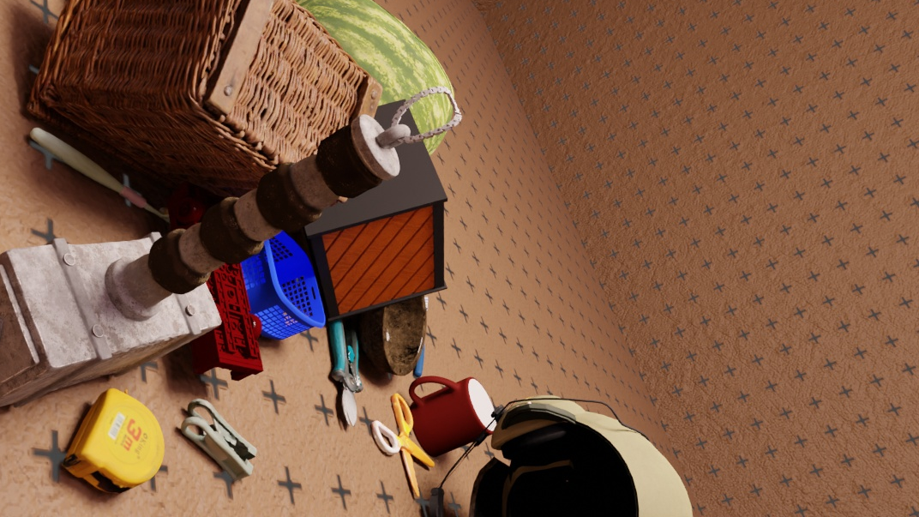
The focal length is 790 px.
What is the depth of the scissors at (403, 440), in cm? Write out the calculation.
Opposite edges: (394, 393), (418, 499)
Physical size across the line of sight ≈ 12.5 cm
Size in the image = √((418 − 394)² + (499 − 393)²) = 109 px
Distance = focal length × physical size / size in the image = 790 × 12.5 / 109 = 90.6 cm
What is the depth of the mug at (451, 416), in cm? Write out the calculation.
Opposite edges: (410, 409), (494, 409)
Physical size across the line of sight ≈ 10.3 cm
Size in the image = 494 − 410 = 84 px
Distance = focal length × physical size / size in the image = 790 × 10.3 / 84 = 96.9 cm
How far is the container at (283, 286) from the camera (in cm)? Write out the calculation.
Opposite edges: (268, 239), (297, 333)
Physical size across the line of sight ≈ 9.5 cm
Size in the image = √((297 − 268)² + (333 − 239)²) = 98 px
Distance = focal length × physical size / size in the image = 790 × 9.5 / 98 = 76.6 cm
